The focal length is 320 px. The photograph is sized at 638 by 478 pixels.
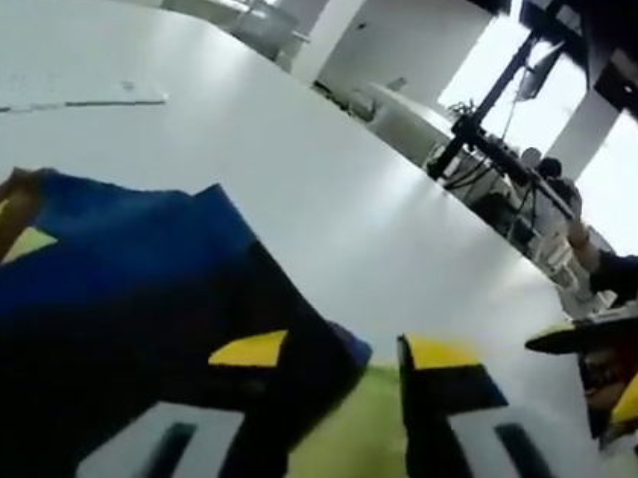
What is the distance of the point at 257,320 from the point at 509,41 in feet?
16.960

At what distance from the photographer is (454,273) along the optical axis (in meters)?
0.333

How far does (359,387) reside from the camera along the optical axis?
0.158 meters

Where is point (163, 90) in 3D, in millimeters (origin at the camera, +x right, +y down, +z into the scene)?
(-181, -162, 304)

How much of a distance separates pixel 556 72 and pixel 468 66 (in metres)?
1.400

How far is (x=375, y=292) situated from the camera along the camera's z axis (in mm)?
240

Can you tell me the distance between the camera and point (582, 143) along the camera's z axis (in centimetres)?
334.9

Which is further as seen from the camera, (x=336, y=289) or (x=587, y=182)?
(x=587, y=182)

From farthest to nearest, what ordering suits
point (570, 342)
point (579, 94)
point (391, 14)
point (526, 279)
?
point (391, 14) > point (579, 94) > point (526, 279) > point (570, 342)

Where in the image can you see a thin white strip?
(26, 96)

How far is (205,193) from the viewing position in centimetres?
20.3

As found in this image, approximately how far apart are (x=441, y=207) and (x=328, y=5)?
4122 mm

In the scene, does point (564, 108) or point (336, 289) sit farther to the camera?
point (564, 108)

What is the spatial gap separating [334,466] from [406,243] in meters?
0.248

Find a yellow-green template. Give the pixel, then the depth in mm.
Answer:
(360, 469), 120 mm

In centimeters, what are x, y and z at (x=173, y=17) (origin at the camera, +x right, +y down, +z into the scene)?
(-40.2, -56.8, 63.4)

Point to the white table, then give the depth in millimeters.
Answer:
(300, 181), 313 millimeters

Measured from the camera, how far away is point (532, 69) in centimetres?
130.1

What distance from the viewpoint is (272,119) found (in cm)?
40.7

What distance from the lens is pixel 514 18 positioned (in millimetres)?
2990
